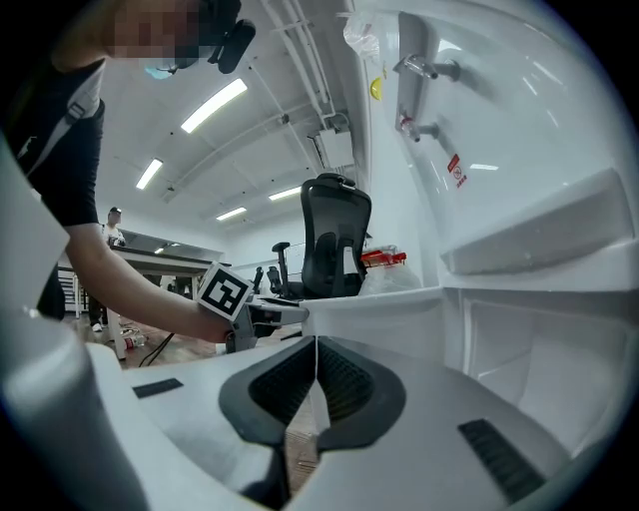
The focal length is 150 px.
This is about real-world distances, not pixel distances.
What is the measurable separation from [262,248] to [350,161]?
373.0 centimetres

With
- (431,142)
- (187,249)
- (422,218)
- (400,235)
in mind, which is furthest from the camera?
(187,249)

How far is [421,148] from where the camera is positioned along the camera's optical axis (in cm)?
21.6

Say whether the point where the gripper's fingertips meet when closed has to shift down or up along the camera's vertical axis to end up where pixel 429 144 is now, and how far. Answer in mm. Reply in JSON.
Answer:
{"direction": "up", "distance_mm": 263}

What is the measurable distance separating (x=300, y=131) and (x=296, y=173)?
4.378ft

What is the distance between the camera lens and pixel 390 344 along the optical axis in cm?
21.8

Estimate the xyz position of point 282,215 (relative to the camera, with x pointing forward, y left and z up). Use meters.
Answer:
(4.901, 1.252, 1.554)

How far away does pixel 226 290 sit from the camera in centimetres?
19.4

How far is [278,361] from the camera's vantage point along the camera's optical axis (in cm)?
7.4

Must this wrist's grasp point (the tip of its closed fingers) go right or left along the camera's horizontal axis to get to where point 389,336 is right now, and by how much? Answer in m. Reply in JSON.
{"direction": "right", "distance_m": 0.124}

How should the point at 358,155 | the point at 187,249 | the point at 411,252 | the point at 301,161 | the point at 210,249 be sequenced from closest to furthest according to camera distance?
the point at 411,252
the point at 358,155
the point at 301,161
the point at 187,249
the point at 210,249

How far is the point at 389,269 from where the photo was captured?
1.698 feet

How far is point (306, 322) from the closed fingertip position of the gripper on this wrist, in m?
0.19

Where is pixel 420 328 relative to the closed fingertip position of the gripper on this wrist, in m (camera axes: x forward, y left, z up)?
(0.099, -0.172, -0.057)

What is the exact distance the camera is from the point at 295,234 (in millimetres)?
4668

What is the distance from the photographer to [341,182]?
0.82 m

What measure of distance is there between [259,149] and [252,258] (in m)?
3.40

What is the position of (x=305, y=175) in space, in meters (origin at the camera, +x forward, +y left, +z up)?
(3.637, 0.368, 2.258)

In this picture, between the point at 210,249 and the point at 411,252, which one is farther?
the point at 210,249

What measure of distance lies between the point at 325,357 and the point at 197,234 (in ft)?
19.11

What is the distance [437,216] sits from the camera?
21.3 cm

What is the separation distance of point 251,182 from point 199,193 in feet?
5.25

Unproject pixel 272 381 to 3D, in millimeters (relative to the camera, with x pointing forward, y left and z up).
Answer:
(66, 25, -65)

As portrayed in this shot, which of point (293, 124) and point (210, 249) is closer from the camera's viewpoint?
point (293, 124)

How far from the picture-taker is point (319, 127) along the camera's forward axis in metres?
2.16

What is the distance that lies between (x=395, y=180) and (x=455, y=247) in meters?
1.35

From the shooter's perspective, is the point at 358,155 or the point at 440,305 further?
the point at 358,155
